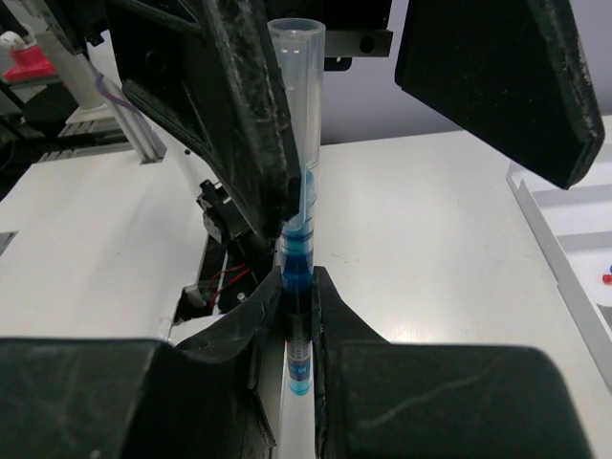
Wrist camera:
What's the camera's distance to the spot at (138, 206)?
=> That's 66.6 centimeters.
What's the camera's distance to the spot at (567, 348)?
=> That's 39.6 centimeters.
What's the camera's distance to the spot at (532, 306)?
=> That's 43.4 centimeters.
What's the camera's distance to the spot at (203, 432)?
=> That's 4.2 centimeters.
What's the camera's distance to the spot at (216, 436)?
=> That's 4.7 centimeters.
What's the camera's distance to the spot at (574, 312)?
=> That's 41.4 centimeters.
